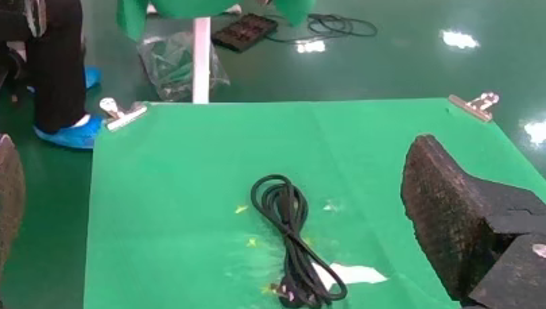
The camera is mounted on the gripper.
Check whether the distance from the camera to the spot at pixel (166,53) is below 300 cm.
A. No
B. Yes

B

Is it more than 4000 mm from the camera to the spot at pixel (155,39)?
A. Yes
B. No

B

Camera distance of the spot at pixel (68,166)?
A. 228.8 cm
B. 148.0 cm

B

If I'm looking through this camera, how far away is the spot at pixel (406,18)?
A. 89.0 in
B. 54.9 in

A

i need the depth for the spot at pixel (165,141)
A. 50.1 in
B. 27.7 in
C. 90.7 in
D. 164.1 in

B

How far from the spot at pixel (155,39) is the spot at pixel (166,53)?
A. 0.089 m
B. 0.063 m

A

